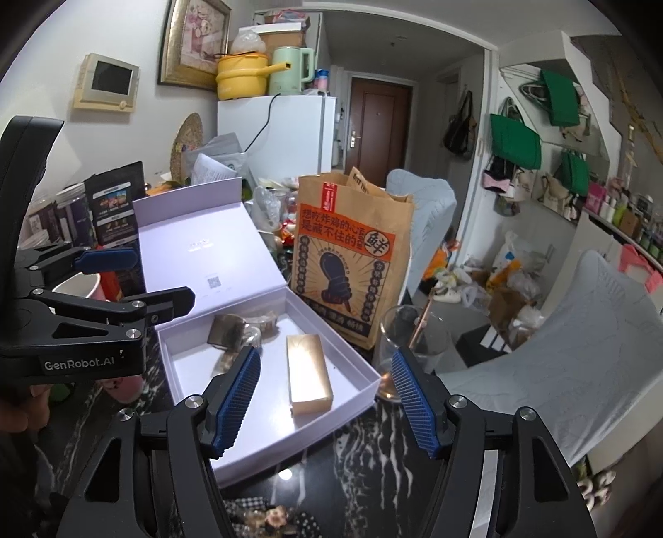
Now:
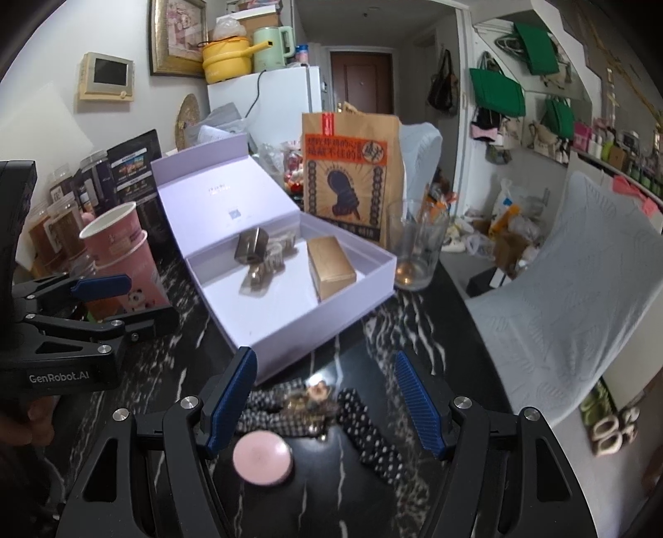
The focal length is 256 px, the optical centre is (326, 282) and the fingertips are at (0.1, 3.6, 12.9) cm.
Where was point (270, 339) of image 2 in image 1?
[234, 464]
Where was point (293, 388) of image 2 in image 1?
[254, 507]
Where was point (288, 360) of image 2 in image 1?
[253, 470]
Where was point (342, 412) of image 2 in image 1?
[298, 536]
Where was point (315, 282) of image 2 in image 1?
[289, 392]
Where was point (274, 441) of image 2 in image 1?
out of view
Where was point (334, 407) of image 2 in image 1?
[291, 530]
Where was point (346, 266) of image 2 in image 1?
[324, 381]
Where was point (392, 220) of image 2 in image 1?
[385, 325]
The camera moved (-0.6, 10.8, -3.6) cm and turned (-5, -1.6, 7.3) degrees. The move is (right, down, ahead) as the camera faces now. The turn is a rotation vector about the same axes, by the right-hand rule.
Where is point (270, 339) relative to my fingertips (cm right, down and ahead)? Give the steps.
In image 1: (234, 464)
Lens distortion: too large to triangulate
Depth ≈ 23.3 cm
Right of the camera ≈ -5.3 cm
Down from the camera ≈ 5.4 cm
Offset = (right, down, depth) - fingertips = (-5.3, 5.4, 23.3) - (0.1, 3.6, 12.9) = (-5.4, 1.8, 10.4) cm
Between the fingers? no
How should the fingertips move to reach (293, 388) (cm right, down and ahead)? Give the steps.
In image 1: (254, 507)
Lens distortion: too large to triangulate
Depth ≈ 22.4 cm
Right of the camera ≈ -3.1 cm
Down from the camera ≈ 10.0 cm
Offset = (right, down, depth) - fingertips = (-3.1, 10.0, 22.4) - (0.1, 3.6, 12.9) = (-3.2, 6.4, 9.5) cm
Between the fingers? no
